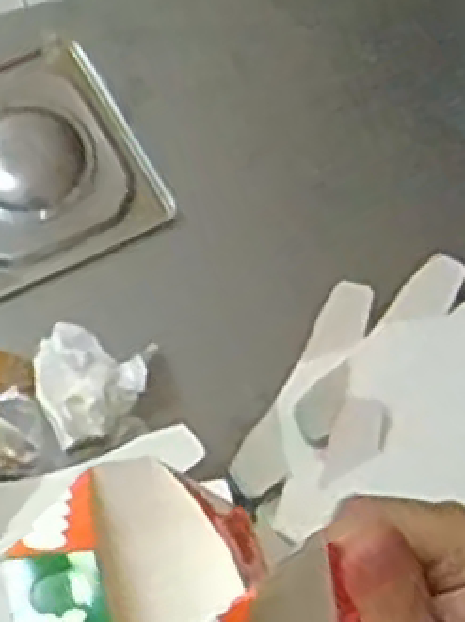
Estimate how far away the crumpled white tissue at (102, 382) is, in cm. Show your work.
Endpoints: (67, 322), (67, 451)
Physical span ≈ 8.4 cm
Apparent span = 451 - 322 = 129 px
Focal length ≈ 1120 px
Distance from the camera = focal length · physical span / apparent span = 1120 · 8.4 / 129 = 72.9 cm
